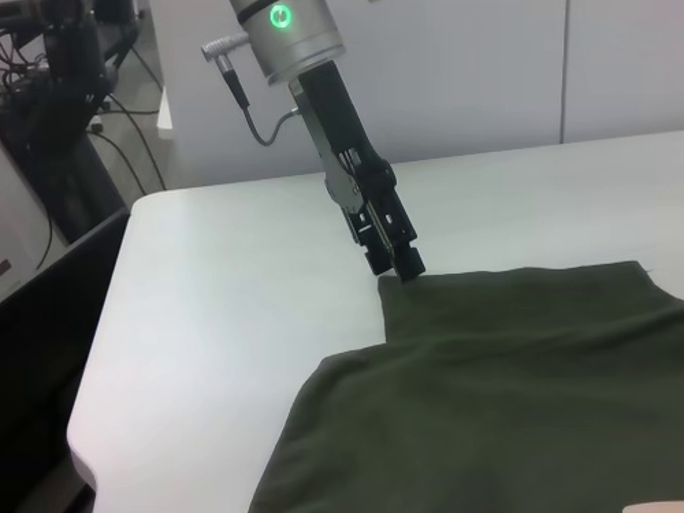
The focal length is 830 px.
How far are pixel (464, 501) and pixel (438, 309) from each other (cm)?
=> 18.9
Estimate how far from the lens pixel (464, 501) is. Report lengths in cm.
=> 38.8
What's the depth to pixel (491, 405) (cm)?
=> 45.0
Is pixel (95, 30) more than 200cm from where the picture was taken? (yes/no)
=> No.
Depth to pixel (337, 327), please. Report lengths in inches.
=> 22.1
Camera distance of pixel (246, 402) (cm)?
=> 49.5
